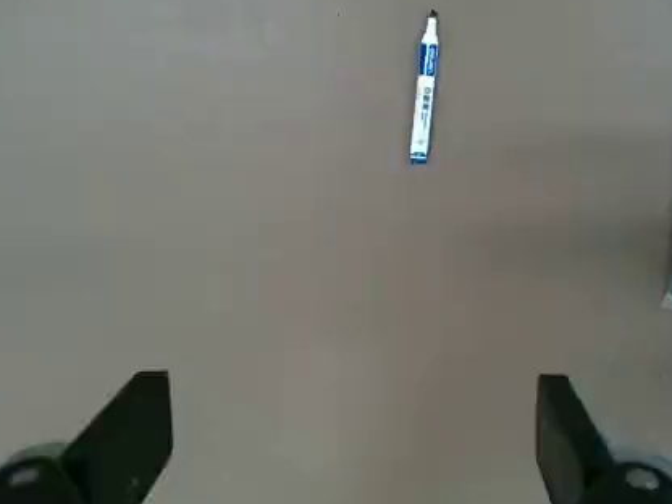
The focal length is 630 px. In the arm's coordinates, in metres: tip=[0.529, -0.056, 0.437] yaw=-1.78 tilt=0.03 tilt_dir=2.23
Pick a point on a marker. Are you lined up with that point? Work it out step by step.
Marker: pixel (428, 46)
Going straight down, the gripper lands at: (397, 166)
Gap right in the image ≈ 0.028 m
Gap up in the image ≈ 0.109 m
Image right, in the arm's axes = (cos(yaw), sin(yaw)) = (cos(-1.78), sin(-1.78)) = (-0.208, -0.978)
Image up, in the arm's axes = (-sin(yaw), cos(yaw)) = (0.978, -0.208)
Move = gap right × image right + gap up × image up = 0.028 × (-0.208, -0.978) + 0.109 × (0.978, -0.208) = (0.101, -0.050) m
New position = tip + move = (0.529, -0.056) + (0.101, -0.050) = (0.630, -0.106) m
Distance to move = √(0.101² + (-0.050)²) = 0.113 m
Lined up (within 0.02 m)? 0.113 ≥ 0.02, so no
